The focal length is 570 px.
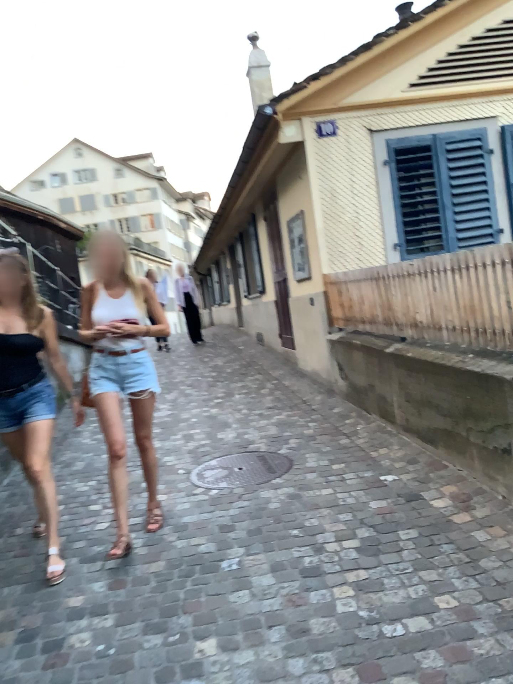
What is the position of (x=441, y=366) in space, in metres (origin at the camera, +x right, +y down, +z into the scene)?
(1.14, 0.19, 3.50)

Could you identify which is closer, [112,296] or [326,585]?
[326,585]

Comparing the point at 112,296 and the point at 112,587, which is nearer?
the point at 112,587

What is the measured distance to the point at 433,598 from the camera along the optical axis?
89.2 inches

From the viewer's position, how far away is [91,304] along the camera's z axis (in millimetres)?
3186

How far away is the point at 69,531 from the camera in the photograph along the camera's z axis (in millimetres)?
3238

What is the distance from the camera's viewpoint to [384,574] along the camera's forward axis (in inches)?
97.0

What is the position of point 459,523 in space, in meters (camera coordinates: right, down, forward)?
(1.02, 0.94, 2.84)

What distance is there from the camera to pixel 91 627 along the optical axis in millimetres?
2305

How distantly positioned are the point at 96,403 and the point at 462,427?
6.99ft

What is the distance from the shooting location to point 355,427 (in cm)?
469

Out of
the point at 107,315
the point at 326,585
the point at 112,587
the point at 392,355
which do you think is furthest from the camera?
the point at 392,355

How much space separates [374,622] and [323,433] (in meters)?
2.54

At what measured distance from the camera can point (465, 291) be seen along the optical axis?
330cm

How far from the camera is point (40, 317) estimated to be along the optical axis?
3123 millimetres

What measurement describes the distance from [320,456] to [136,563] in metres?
1.69

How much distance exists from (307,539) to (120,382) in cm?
129

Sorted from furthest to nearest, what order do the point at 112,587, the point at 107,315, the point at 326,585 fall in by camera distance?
the point at 107,315 > the point at 112,587 > the point at 326,585

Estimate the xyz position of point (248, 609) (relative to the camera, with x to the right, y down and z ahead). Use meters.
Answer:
(-0.03, 1.12, 2.32)

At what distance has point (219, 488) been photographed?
368cm

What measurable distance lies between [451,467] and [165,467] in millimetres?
2010

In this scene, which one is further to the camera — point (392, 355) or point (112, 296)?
point (392, 355)

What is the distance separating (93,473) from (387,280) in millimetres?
2619
